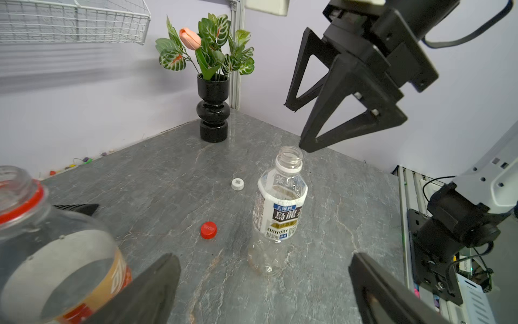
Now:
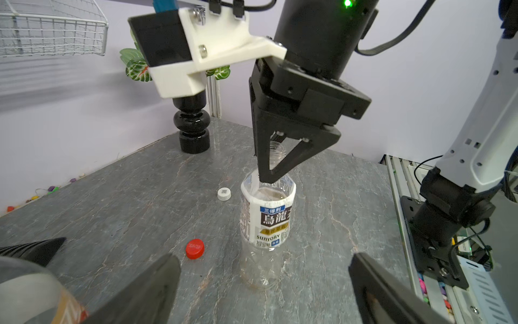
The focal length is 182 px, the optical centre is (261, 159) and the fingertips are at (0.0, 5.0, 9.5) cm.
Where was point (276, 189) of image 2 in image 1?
[289, 188]
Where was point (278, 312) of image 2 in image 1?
[278, 296]
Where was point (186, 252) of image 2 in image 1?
[201, 232]
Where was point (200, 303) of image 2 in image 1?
[210, 277]
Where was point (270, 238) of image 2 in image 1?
[279, 232]
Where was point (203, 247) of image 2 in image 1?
[216, 230]
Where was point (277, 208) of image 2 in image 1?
[289, 206]
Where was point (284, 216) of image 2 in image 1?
[294, 214]
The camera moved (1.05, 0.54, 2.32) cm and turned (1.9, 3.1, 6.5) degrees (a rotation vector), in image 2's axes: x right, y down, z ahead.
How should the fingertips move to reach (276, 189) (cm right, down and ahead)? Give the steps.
Same point in image 1: (289, 188)
Lens distortion: small
Without the rotation = (289, 188) rotated by (-1.9, -3.1, -6.5) degrees = (283, 191)
Parallax in x = 283 - 276 = 7 px, too small to triangulate
Depth by eye ≈ 19.7 cm
Right of the camera ≈ 1.7 cm
Down from the camera ≈ 3.0 cm
From the fingertips = (right, down, depth) - fingertips = (1.7, 3.0, 19.7) - (0.0, 5.0, 9.5) = (1.7, -2.0, 10.2) cm
Would closing now pinch that exact spot? no
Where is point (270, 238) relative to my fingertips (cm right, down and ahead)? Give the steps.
Same point in image 1: (279, 232)
Lens distortion: small
Without the rotation = (279, 232) rotated by (-1.9, -3.1, -6.5) degrees = (278, 237)
Parallax in x = 278 - 270 = 8 px, too small to triangulate
Depth by eye ≈ 20.8 cm
Right of the camera ≈ 1.0 cm
Down from the camera ≈ 8.5 cm
From the fingertips = (right, down, depth) - fingertips = (1.0, 8.5, 20.8) - (0.0, 5.0, 9.5) = (1.0, 3.5, 11.3) cm
Would closing now pinch that exact spot? no
